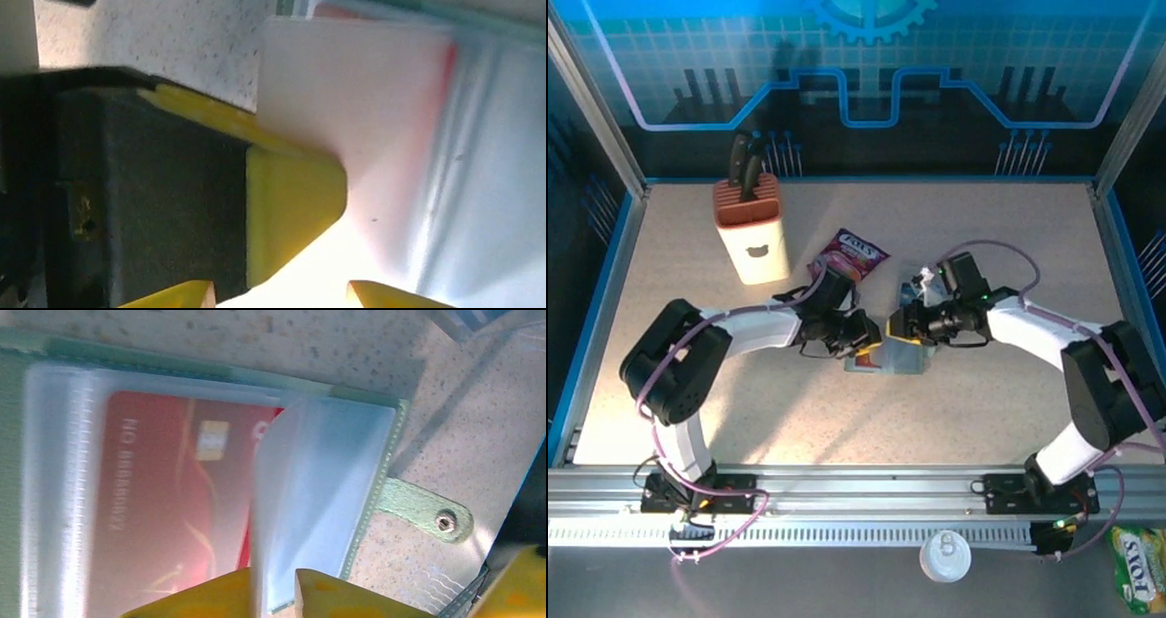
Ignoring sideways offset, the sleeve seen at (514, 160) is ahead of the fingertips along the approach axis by 43 mm.
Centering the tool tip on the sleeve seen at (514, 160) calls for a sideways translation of 64 mm to the right.
